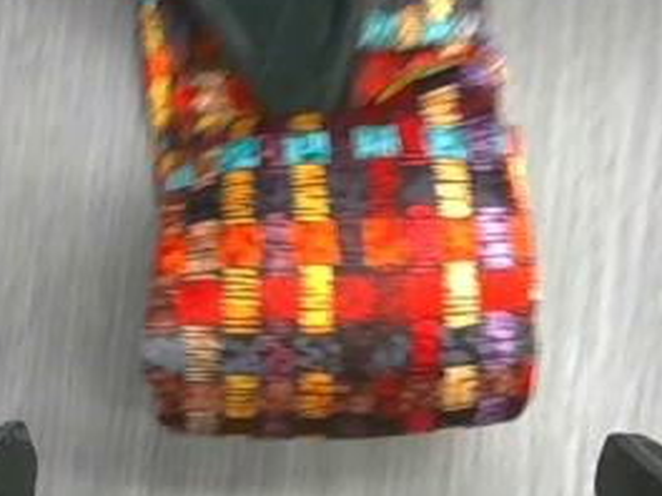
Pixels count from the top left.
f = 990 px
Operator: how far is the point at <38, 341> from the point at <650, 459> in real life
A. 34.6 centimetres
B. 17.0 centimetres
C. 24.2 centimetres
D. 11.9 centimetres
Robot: D
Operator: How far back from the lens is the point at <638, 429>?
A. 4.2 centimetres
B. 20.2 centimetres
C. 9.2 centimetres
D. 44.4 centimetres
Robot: B
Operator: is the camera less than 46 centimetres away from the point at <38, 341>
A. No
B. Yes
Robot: B
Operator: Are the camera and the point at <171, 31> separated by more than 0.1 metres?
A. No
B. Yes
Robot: B
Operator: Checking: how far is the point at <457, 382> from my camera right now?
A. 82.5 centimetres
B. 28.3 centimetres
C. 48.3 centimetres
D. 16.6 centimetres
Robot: D
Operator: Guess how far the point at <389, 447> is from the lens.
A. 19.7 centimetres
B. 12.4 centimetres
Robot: A
